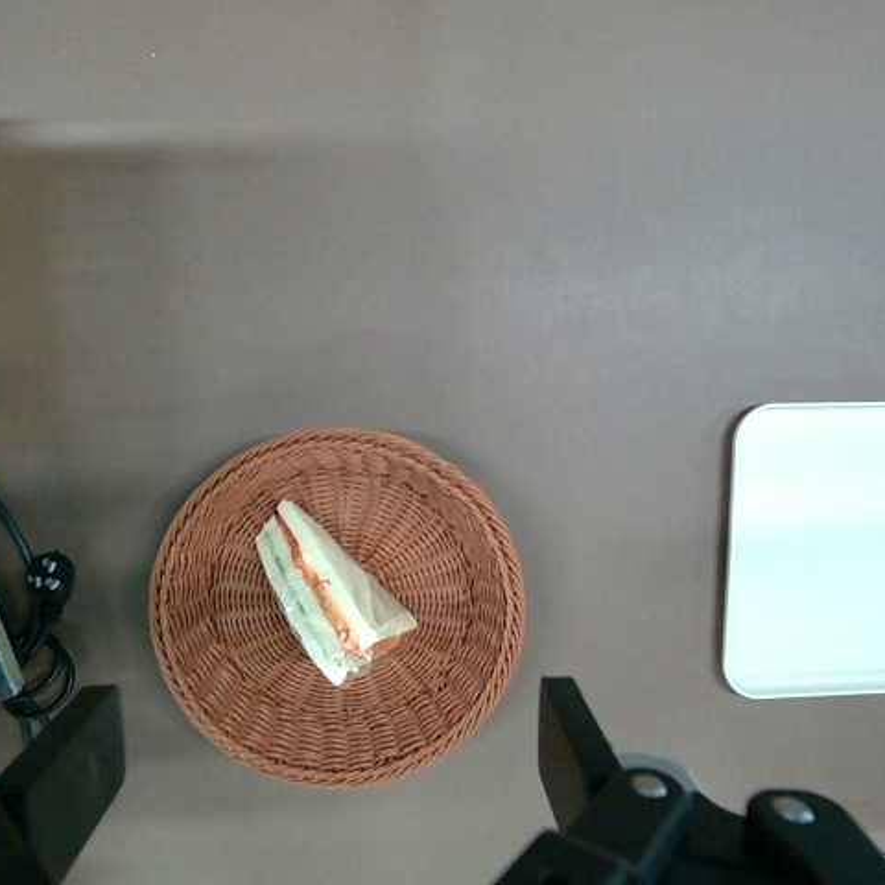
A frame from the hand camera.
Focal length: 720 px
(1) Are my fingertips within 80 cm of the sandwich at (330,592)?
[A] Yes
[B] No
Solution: [A] Yes
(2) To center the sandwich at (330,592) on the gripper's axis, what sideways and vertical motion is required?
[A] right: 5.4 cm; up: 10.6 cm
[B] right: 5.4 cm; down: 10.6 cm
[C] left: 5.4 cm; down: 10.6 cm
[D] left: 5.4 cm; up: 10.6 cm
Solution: [C] left: 5.4 cm; down: 10.6 cm
